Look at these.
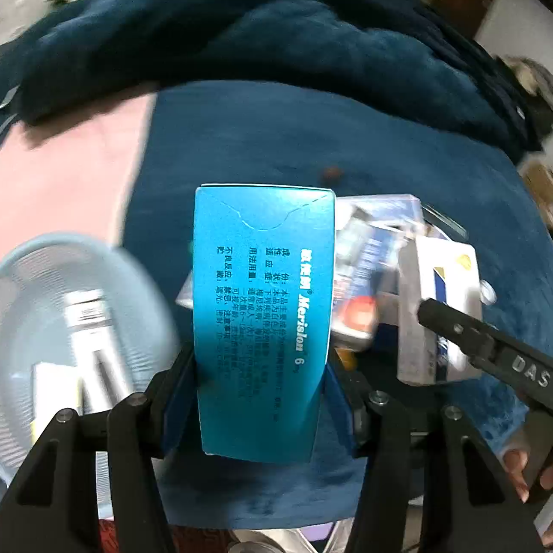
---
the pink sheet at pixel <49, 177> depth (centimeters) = 30
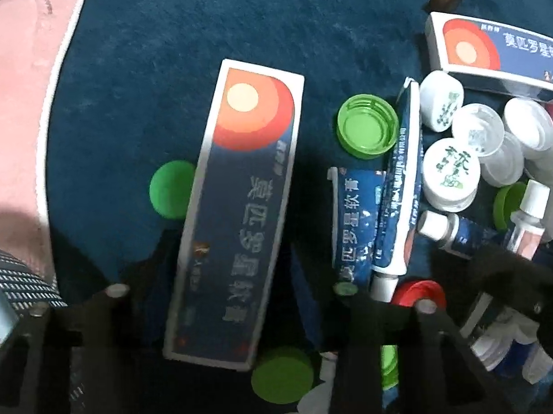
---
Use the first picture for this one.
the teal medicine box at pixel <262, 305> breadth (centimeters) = 6
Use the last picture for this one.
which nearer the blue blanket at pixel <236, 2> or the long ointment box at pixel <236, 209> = long ointment box
